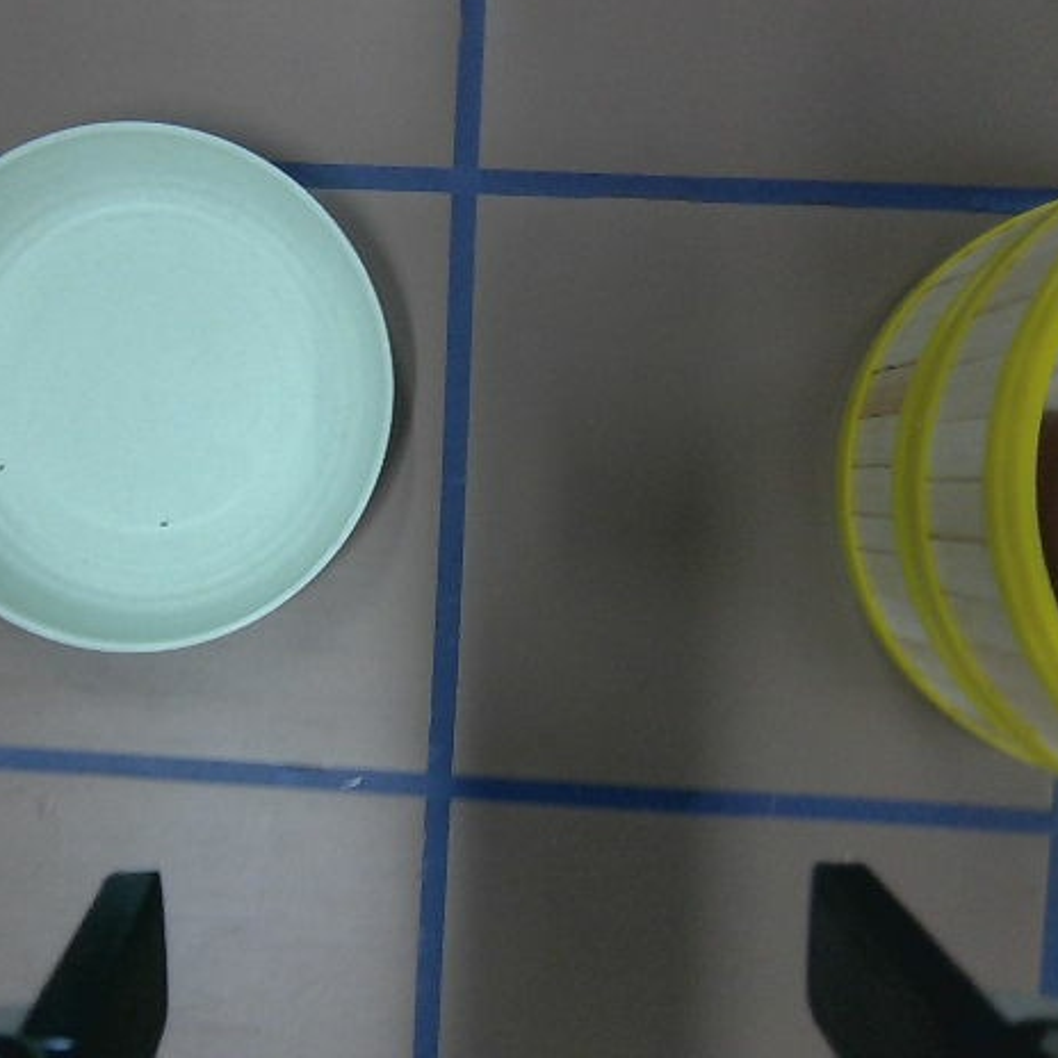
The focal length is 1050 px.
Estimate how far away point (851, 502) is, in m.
0.396
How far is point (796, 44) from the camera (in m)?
0.406
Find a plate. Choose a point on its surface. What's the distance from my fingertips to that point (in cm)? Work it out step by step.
Where the fingertips would meet: pixel (479, 893), depth ≈ 16.0 cm
Plate: pixel (131, 363), depth ≈ 41.9 cm
Ahead = object depth - fingertip depth = 41.9 - 16.0 = 25.9 cm
Right of the fingertips ≈ -12.0 cm
Down from the fingertips ≈ -11.6 cm
Straight-line distance = sqrt(ahead^2 + right^2 + down^2) = sqrt(25.9^2 + (-12.0)^2 + (-11.6)^2) = 30.8 cm
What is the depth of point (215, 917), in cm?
42.6
